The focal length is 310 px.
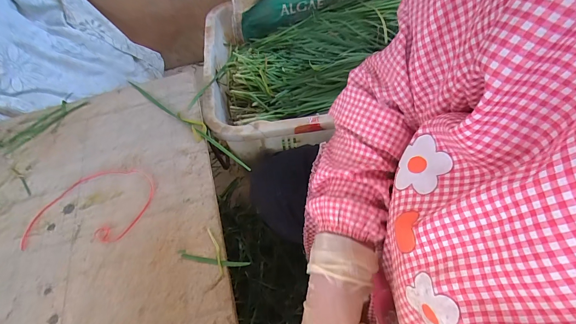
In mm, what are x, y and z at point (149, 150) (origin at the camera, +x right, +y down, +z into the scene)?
(-231, -20, 510)

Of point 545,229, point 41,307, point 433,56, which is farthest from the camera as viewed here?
point 41,307

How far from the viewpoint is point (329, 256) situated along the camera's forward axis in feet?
0.889

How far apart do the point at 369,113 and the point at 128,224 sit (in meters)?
0.368

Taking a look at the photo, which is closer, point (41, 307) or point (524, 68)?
point (524, 68)

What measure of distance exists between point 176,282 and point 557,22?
0.420 metres

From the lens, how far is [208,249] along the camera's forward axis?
408 mm

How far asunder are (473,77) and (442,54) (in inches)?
2.74

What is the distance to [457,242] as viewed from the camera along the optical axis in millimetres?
187

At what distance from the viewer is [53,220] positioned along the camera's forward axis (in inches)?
17.84

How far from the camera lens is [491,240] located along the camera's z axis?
0.171 m

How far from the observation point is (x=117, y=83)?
37.32 inches

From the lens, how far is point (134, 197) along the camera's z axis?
1.522 feet

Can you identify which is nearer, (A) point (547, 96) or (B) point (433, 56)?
(A) point (547, 96)

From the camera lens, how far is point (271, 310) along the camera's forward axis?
61.8cm

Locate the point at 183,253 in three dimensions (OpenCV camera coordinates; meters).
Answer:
(-0.139, 0.121, 0.406)

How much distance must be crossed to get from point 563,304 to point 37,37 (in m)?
1.155

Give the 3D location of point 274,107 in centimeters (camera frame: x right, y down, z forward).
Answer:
(-2.9, -11.9, 67.2)

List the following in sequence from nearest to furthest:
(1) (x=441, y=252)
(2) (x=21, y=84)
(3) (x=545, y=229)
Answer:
(3) (x=545, y=229)
(1) (x=441, y=252)
(2) (x=21, y=84)

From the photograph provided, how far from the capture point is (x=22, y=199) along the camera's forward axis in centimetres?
48.0

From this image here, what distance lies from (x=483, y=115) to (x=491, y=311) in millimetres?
106

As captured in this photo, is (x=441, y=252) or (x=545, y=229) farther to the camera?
(x=441, y=252)

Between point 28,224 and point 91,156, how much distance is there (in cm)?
13.2
